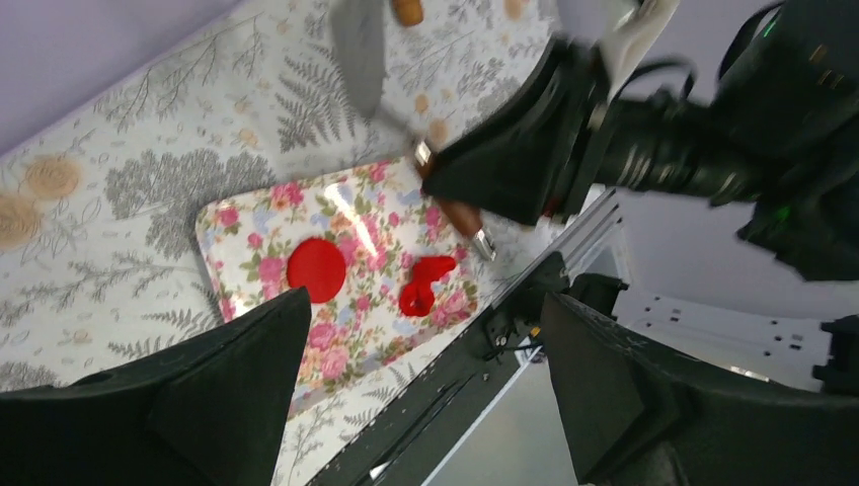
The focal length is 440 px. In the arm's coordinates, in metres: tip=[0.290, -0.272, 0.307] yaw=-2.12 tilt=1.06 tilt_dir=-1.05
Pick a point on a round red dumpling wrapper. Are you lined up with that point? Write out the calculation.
Round red dumpling wrapper: at (317, 262)
Going straight down, the gripper lands at: (209, 270)
Error right in the image ≈ 0.099 m
Error up in the image ≈ 0.004 m
Image right, in the arm's axes = (cos(yaw), sin(yaw)) = (cos(-2.12), sin(-2.12)) = (-0.522, -0.853)
Image up, in the arm's axes = (-sin(yaw), cos(yaw)) = (0.853, -0.522)
Move = error right × image right + error up × image up = 0.099 × (-0.522, -0.853) + 0.004 × (0.853, -0.522) = (-0.048, -0.087) m
New position = tip + move = (0.290, -0.272) + (-0.048, -0.087) = (0.242, -0.359) m
Distance to move = √((-0.048)² + (-0.087)²) = 0.099 m
Lined up (within 0.02 m)? 0.099 ≥ 0.02, so no
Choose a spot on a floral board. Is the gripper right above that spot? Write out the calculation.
Floral board: at (362, 208)
Going straight down, the gripper lands at: (209, 270)
Error right in the image ≈ 0.151 m
Error up in the image ≈ 0.062 m
Image right, in the arm's axes = (cos(yaw), sin(yaw)) = (cos(-2.12), sin(-2.12)) = (-0.522, -0.853)
Image up, in the arm's axes = (-sin(yaw), cos(yaw)) = (0.853, -0.522)
Move = error right × image right + error up × image up = 0.151 × (-0.522, -0.853) + 0.062 × (0.853, -0.522) = (-0.026, -0.161) m
New position = tip + move = (0.290, -0.272) + (-0.026, -0.161) = (0.264, -0.433) m
Distance to move = √((-0.026)² + (-0.161)²) = 0.163 m
Lined up (within 0.02 m)? 0.163 ≥ 0.02, so no
